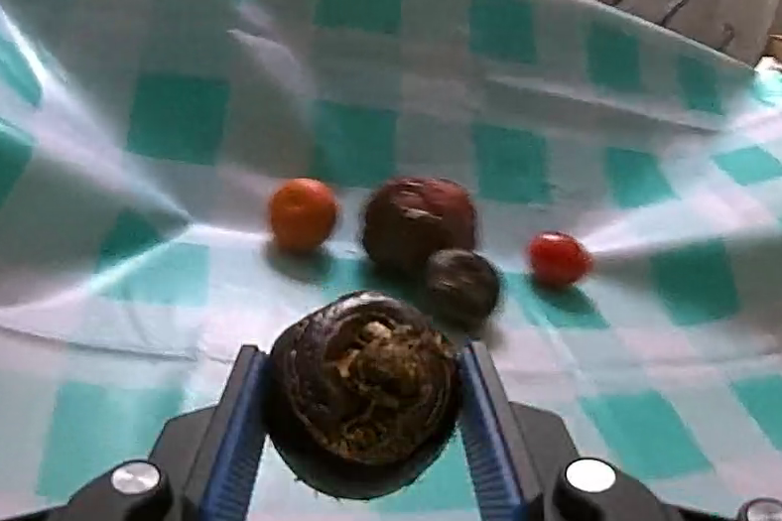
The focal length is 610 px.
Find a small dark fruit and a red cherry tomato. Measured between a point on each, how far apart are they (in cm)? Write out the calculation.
Small dark fruit: pixel (462, 284), depth ≈ 29.7 cm
Red cherry tomato: pixel (558, 258), depth ≈ 35.2 cm
Offset in the image plane ≈ 6.7 cm
Depth offset = 35.2 − 29.7 = 5.5 cm
Total distance = √(offset in the image plane² + depth offset²) = √(6.7² + 5.5²) = 8.7 cm
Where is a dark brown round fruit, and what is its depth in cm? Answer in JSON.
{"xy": [364, 393], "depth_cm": 10.1}
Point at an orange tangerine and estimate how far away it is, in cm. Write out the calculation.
Pixel: (304, 213)
Edges: (296, 256), (307, 178)
Apparent size = √((307 − 296)² + (256 − 178)²) = 79 px
Real size ≈ 4.2 cm
Distance = focal length × real size / apparent size = 610 × 4.2 / 79 = 32.4 cm
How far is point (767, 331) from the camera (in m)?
0.35
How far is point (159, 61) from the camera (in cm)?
35.6
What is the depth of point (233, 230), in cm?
33.8
